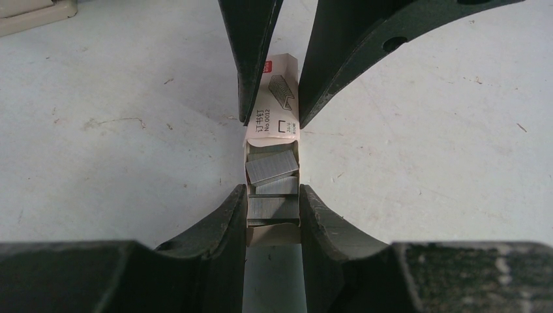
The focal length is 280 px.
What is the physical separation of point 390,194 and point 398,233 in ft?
0.069

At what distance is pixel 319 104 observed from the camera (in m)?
0.138

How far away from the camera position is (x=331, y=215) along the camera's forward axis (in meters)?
0.099

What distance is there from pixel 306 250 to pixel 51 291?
0.082 metres

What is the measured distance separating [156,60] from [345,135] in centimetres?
14.4

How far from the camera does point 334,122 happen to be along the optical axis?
17.4cm

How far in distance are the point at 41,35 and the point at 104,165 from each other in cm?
13.7

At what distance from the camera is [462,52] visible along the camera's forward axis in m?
0.196

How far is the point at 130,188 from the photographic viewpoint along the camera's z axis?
159 millimetres

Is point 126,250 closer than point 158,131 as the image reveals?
Yes

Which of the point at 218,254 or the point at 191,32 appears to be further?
the point at 191,32

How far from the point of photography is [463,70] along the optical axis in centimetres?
18.9

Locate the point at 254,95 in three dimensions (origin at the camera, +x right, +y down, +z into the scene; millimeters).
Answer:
(-11, -30, 134)

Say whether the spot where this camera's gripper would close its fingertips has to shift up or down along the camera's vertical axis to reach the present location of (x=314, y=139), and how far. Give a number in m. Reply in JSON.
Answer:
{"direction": "up", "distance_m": 0.029}

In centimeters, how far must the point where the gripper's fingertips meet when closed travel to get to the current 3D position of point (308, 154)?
3.2

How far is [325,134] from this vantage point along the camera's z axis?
0.170m

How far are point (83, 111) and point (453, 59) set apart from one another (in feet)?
0.831

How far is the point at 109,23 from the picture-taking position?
0.718 feet

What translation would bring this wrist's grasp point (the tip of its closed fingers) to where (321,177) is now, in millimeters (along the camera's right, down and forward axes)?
(26, -7, 9)

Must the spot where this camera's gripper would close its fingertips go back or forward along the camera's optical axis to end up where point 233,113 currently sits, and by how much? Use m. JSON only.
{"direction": "forward", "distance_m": 0.029}

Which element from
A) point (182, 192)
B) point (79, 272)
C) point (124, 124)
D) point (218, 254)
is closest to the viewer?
point (79, 272)

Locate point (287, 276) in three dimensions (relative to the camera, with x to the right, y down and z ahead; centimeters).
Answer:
(0.5, 5.8, 13.7)

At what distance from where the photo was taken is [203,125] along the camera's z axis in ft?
0.577

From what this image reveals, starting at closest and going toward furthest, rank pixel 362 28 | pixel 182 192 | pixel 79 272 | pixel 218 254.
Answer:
pixel 79 272 < pixel 218 254 < pixel 362 28 < pixel 182 192

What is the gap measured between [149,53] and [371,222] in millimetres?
189

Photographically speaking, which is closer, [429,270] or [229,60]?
[429,270]

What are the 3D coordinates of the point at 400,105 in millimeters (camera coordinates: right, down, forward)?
(78, -33, 178)
